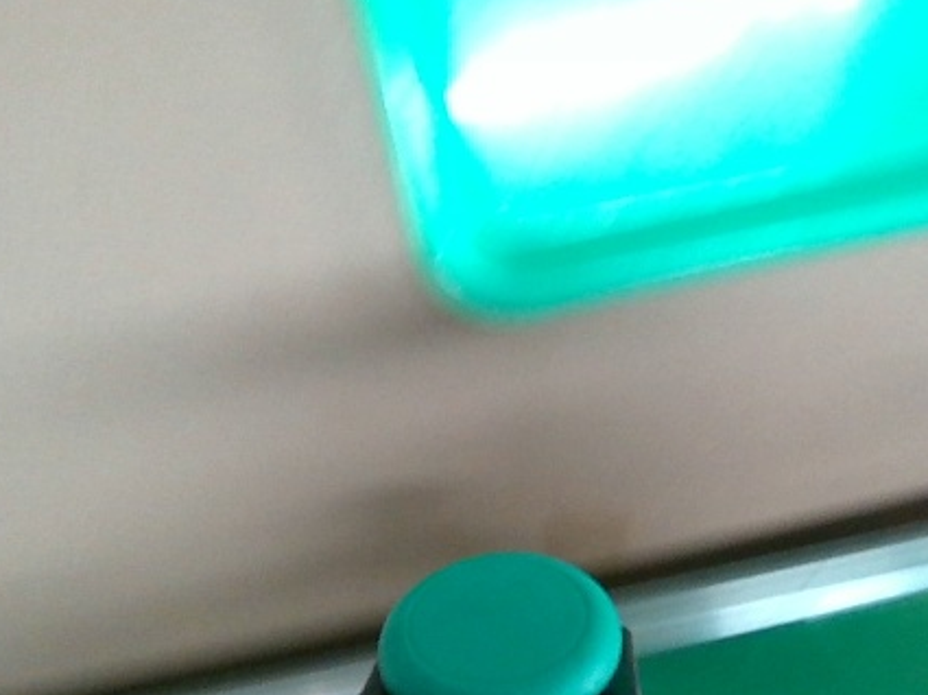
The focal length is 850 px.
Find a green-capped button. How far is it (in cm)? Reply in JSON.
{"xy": [505, 641], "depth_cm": 12.7}
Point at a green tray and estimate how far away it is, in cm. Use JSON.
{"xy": [669, 62], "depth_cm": 26.2}
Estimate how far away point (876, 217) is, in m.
0.255
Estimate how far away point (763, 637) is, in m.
0.227
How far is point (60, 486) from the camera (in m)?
0.282
